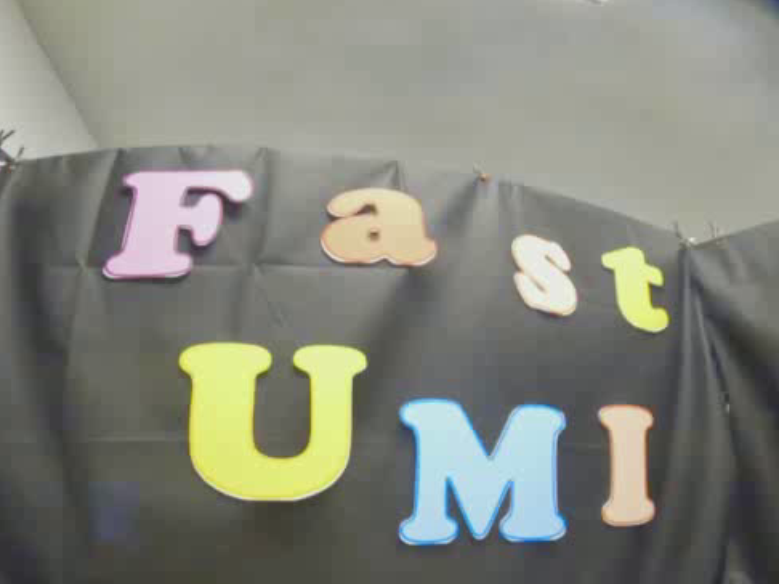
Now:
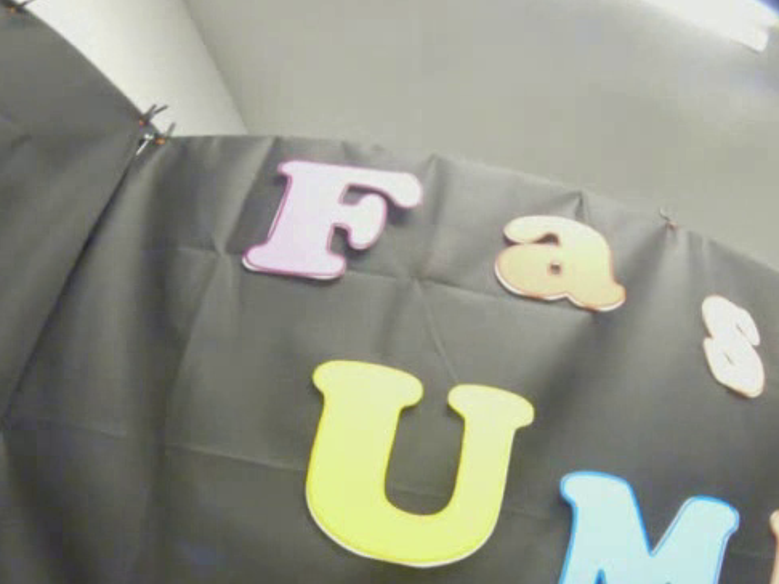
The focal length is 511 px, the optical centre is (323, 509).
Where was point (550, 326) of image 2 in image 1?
[374, 285]
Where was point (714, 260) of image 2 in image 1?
[524, 203]
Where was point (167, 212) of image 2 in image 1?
[30, 235]
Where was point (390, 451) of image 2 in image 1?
[252, 412]
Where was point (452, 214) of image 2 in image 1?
[280, 200]
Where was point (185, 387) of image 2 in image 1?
[73, 389]
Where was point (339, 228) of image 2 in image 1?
[182, 229]
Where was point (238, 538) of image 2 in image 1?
[145, 506]
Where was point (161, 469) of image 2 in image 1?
[69, 462]
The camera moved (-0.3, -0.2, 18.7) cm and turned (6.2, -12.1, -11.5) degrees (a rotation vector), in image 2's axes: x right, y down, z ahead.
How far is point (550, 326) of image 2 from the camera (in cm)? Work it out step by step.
In image 1: (374, 285)
Lens distortion: too large to triangulate
Depth by eye ~ 84.3 cm
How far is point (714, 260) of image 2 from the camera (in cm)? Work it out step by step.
In image 1: (524, 203)
Lens distortion: too large to triangulate
Depth by eye ~ 81.8 cm
